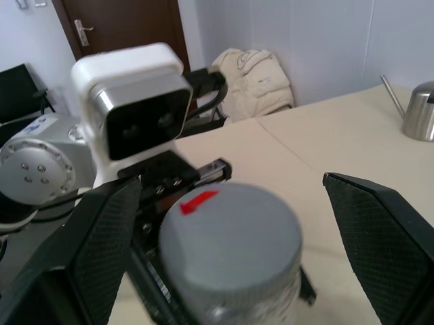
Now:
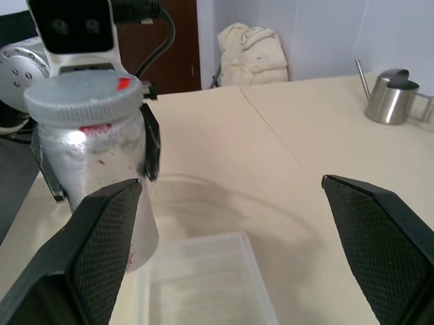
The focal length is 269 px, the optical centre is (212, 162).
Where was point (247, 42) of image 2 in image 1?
[244, 67]
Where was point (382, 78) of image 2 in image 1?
[419, 94]
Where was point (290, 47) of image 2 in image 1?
[291, 66]
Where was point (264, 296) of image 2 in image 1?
out of view
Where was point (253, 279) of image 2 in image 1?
out of view
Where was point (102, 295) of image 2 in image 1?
on the gripper
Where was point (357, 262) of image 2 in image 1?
on the gripper
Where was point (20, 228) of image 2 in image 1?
out of view
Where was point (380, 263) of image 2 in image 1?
on the gripper
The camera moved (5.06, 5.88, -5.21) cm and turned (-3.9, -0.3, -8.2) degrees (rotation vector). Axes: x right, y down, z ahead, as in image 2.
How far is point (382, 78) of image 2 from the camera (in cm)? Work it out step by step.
Same point in image 1: (419, 94)
Lens distortion: small
With the camera's turn undone = (419, 94) rotated by (3.9, 0.3, 8.2) degrees = (434, 105)
Disparity in x = 434 - 382 = 52 px
Pixels from centre = 434 - 212 = 222 px
Depth = (focal length × move right - pixels from centre × move ahead) / disparity = (269 × 5.06 - 222 × (-5.21)) / 52 = (1361.14 - (-1156.62)) / 52 = 2517.76 / 52 = 48.4 cm
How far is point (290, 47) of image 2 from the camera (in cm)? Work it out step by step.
Same point in image 1: (291, 66)
Lens distortion: small
With the camera's turn undone = (291, 66) rotated by (3.9, 0.3, 8.2) degrees = (309, 58)
Disparity in x = 309 - 290 = 19 px
Pixels from centre = 309 - 212 = 97 px
Depth = (focal length × move right - pixels from centre × move ahead) / disparity = (269 × 5.06 - 97 × (-5.21)) / 19 = (1361.14 - (-505.37)) / 19 = 1866.51 / 19 = 98.2 cm
